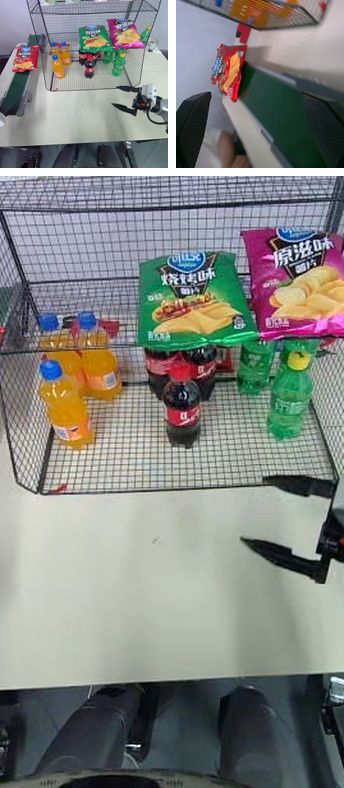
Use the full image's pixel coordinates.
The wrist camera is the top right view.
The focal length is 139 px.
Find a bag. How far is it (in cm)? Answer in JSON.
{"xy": [228, 71], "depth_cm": 37.8}
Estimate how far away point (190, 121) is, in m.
0.066
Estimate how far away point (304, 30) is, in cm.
27.6
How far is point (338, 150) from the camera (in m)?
0.063
